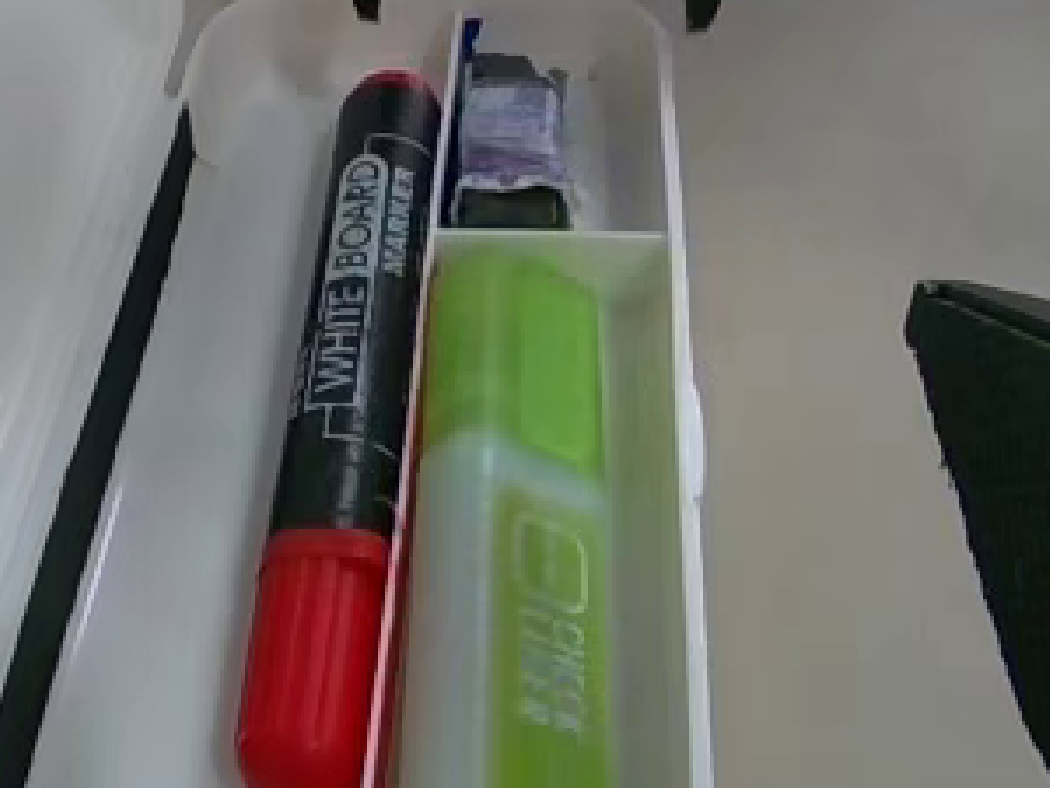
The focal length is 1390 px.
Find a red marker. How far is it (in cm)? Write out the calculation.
Location: (320, 614)
Endpoints: (290, 436), (401, 450)
Size in the image = √((401 − 290)² + (450 − 436)²) = 112 px
Real size ≈ 1.6 cm
Distance from the camera = focal length × real size ÷ size in the image = 1390 × 1.6 ÷ 112 = 19.9 cm
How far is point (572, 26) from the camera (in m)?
0.253
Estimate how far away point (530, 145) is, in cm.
23.2
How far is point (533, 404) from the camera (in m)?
0.197
